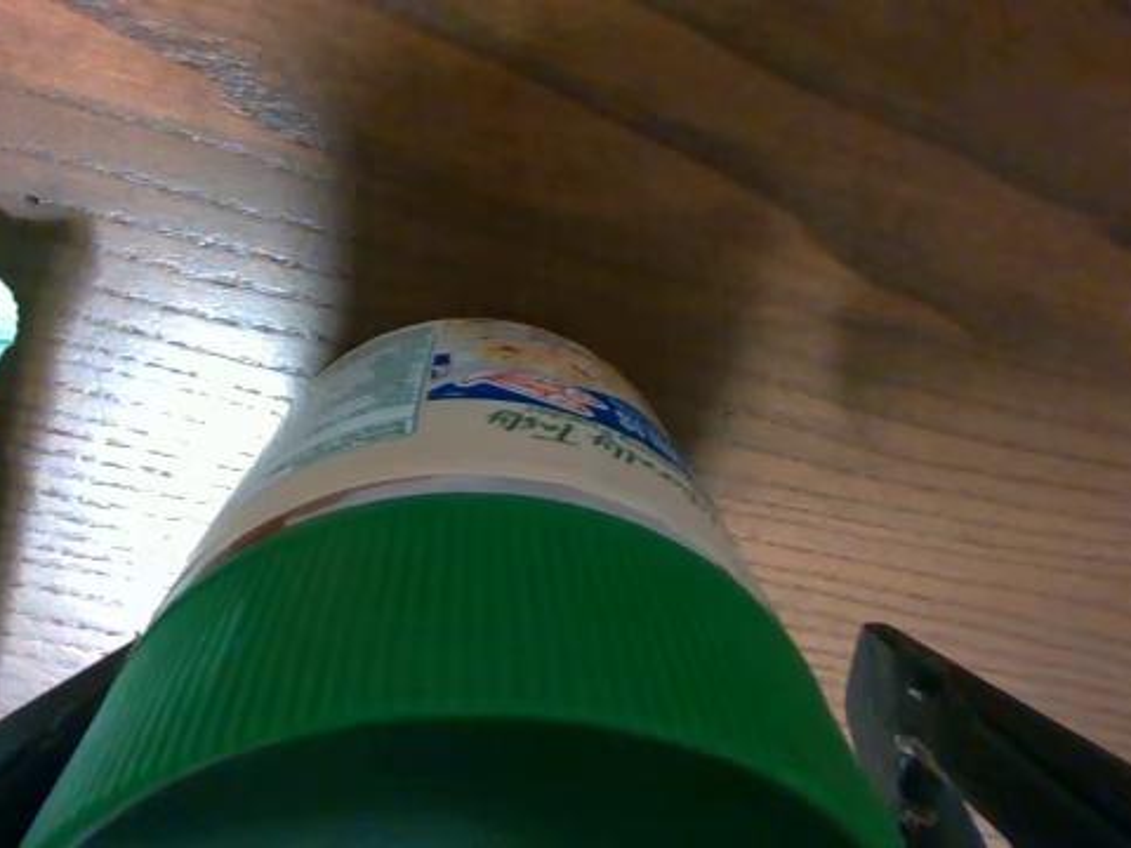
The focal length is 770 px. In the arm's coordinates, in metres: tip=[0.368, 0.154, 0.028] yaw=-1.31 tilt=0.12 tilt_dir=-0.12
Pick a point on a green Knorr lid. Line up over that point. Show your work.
Green Knorr lid: at (437, 623)
Where the gripper would land: (489, 552)
Gap right in the image ≈ -0.006 m
Gap up in the image ≈ 0.034 m (measured parallel to the ground, though from here the point appears below the landing spot)
Image right, in the arm's axes = (cos(yaw), sin(yaw)) = (cos(-1.31), sin(-1.31)) = (0.258, -0.966)
Image up, in the arm's axes = (-sin(yaw), cos(yaw)) = (0.966, 0.258)
Move = gap right × image right + gap up × image up = -0.006 × (0.258, -0.966) + 0.034 × (0.966, 0.258) = (0.031, 0.015) m
New position = tip + move = (0.368, 0.154) + (0.031, 0.015) = (0.399, 0.169) m
Distance to move = √(0.031² + 0.015²) = 0.034 m
Already lined up (within 0.02 m)? 0.034 ≥ 0.02, so no
